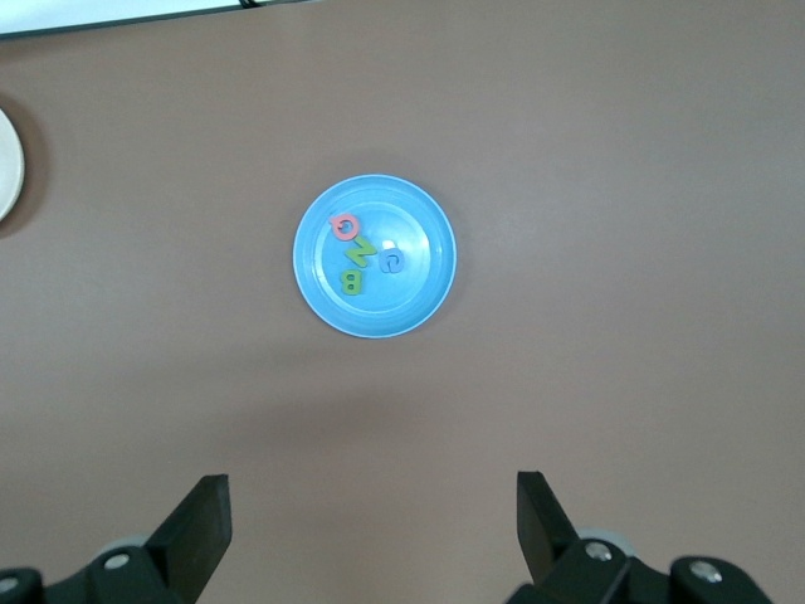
the blue plate at column 409, row 302 est. width: 200 millimeters
